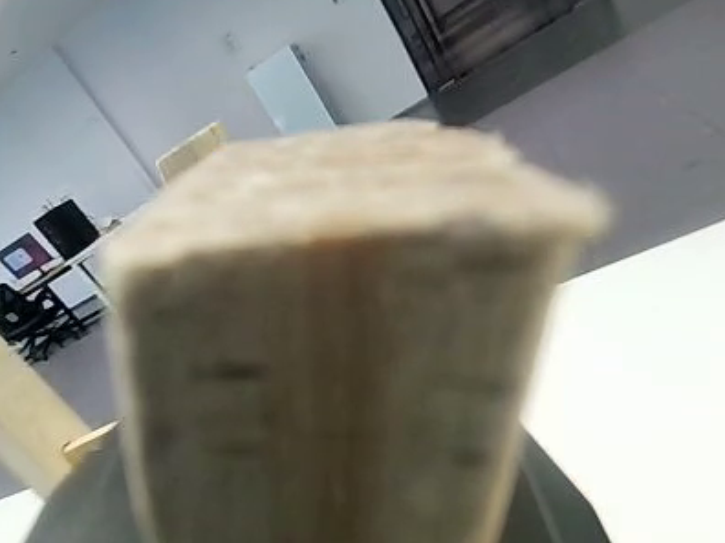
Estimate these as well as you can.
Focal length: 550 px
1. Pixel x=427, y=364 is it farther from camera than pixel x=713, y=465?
No.
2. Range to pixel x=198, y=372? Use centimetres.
4.5
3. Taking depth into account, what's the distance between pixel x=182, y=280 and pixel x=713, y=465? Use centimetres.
26.6
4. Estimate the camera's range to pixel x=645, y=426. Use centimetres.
27.1
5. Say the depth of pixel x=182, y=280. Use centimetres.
4.3
